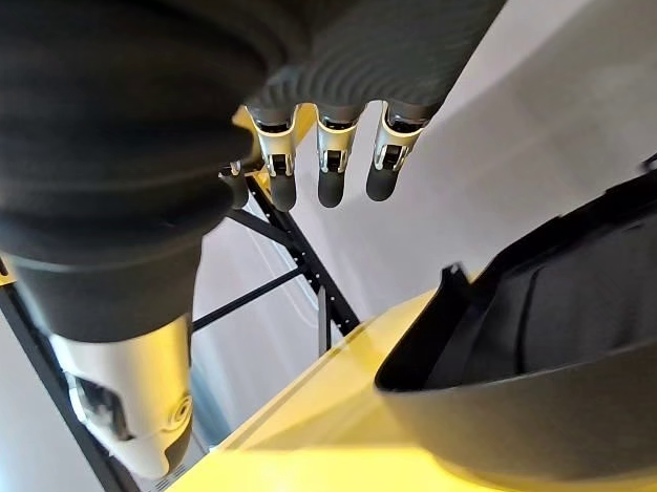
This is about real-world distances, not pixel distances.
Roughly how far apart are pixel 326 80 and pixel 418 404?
0.123m

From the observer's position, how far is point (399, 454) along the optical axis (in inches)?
7.00

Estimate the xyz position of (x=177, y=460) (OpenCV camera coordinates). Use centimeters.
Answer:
(-5.1, 7.3, 10.8)

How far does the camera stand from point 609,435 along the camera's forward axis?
10.0cm

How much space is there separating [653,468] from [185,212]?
0.149 meters

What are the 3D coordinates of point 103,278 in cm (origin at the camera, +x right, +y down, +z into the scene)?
(-4.2, 0.6, 6.0)

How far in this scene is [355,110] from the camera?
0.419 feet

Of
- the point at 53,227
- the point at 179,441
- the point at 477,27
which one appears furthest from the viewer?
the point at 179,441

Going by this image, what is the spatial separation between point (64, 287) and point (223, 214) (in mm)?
32

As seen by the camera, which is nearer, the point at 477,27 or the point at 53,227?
the point at 53,227

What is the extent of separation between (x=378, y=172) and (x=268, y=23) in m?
0.123

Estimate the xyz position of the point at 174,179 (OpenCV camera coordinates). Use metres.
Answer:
(-0.027, -0.012, 0.058)

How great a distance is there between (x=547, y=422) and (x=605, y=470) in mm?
23

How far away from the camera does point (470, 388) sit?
0.124 m

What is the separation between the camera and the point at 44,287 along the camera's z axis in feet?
0.191

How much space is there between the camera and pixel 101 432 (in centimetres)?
8.4

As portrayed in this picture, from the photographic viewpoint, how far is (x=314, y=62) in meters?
0.073

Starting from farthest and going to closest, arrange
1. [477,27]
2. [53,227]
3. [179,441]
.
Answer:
1. [179,441]
2. [477,27]
3. [53,227]

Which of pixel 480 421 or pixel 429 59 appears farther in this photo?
pixel 480 421

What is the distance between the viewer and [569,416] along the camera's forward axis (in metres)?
0.103

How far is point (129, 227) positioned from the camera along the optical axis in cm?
5.6
